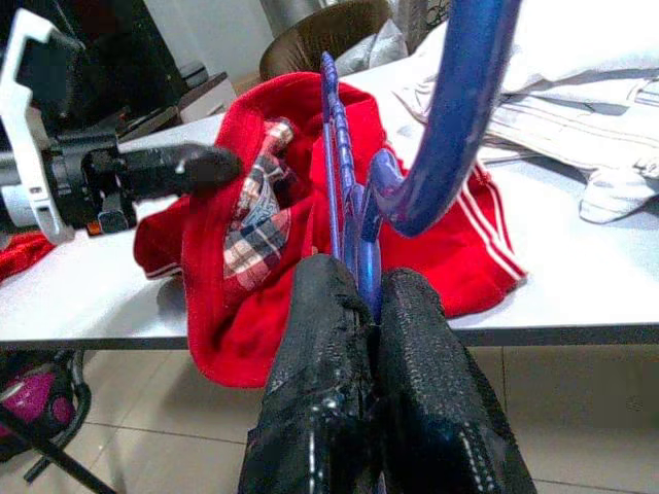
The point at column 123, row 208 is at a depth of 24.5 cm.
Given the point at column 168, row 324 and the point at column 149, row 455, the farther one from the lens is the point at column 149, row 455.
Depth comparison of the point at column 361, row 131 and the point at column 392, row 196: the farther is the point at column 361, row 131.
The depth at the point at column 278, row 278 is 29.3 cm.
The camera is separated from the point at column 25, row 386 by 119.7 cm.
